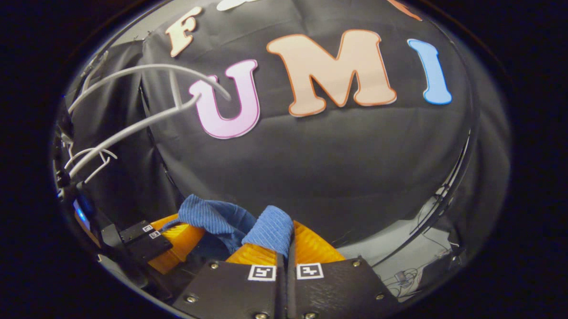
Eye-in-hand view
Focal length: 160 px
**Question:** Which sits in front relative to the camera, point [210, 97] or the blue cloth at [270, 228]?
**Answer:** blue cloth at [270, 228]

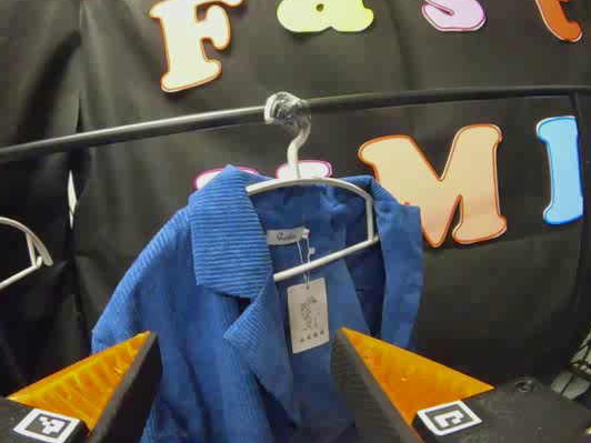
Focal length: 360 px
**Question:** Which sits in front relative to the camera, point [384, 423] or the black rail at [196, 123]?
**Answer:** point [384, 423]

